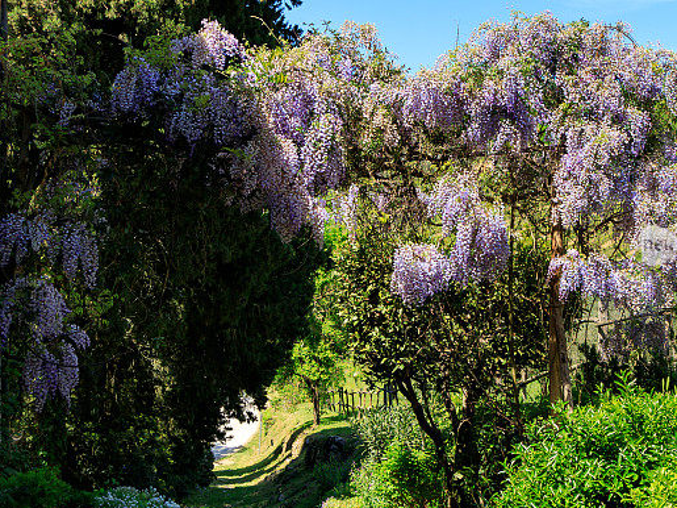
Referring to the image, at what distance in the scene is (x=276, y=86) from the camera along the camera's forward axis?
18.0 ft

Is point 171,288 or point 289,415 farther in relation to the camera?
point 289,415

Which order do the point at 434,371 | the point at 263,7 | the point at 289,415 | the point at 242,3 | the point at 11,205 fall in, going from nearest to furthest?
the point at 11,205 < the point at 434,371 < the point at 242,3 < the point at 263,7 < the point at 289,415

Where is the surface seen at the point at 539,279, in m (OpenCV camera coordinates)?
(1.82, 0.23, 6.41)

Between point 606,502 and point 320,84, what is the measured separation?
3585 millimetres

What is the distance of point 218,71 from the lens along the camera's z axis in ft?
18.1

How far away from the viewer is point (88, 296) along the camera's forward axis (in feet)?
21.1

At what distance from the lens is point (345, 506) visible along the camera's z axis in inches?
432

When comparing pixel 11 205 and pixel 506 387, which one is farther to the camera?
pixel 506 387

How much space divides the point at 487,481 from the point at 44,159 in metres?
4.32

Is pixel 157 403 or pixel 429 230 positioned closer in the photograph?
pixel 429 230

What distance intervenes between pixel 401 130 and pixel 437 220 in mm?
803

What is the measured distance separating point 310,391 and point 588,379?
49.9 ft

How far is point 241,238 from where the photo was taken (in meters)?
8.02

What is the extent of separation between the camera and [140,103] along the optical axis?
202 inches

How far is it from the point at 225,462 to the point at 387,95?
76.4 feet

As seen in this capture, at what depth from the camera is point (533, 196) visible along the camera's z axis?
5.93 metres

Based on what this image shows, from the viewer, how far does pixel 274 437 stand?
25.8 metres

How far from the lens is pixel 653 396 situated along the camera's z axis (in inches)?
170

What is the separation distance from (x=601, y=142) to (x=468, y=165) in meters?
1.10

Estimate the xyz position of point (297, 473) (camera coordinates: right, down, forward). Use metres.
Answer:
(-0.91, 4.98, 16.66)

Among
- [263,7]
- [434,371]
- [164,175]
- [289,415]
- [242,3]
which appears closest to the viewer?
[164,175]

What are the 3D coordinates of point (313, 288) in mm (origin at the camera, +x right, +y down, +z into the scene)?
(-335, 480, 10059)
